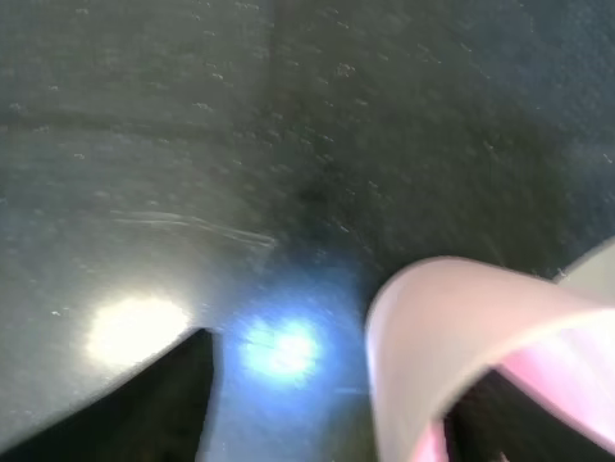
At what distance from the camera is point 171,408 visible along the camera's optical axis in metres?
0.071

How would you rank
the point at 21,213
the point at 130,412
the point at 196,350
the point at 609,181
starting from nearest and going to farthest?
the point at 130,412, the point at 196,350, the point at 21,213, the point at 609,181

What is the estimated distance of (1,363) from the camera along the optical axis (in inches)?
5.67

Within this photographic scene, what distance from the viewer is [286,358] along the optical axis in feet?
0.509

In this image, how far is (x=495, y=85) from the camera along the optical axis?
14.7cm

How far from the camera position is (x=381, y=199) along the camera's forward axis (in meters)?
0.149

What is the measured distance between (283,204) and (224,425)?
0.285 feet

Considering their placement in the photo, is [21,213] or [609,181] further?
[609,181]

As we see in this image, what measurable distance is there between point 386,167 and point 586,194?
80mm

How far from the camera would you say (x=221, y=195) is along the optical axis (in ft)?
0.468

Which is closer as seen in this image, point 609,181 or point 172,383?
point 172,383

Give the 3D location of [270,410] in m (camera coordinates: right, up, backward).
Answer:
(-0.014, -0.068, -0.158)

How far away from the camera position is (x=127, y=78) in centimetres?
13.3

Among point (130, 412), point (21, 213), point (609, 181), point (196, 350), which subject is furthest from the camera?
point (609, 181)

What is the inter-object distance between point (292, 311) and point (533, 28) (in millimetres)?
132

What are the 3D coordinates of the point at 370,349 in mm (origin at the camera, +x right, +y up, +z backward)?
(22, -42, -147)

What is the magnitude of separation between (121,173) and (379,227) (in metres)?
0.091

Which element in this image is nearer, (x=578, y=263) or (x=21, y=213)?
(x=21, y=213)

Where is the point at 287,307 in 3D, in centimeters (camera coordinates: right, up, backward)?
(-0.7, -2.8, -15.2)

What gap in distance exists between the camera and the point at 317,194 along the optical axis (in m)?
0.147

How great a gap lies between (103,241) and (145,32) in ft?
0.229

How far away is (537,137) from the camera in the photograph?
152 mm

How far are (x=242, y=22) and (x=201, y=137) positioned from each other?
0.040m
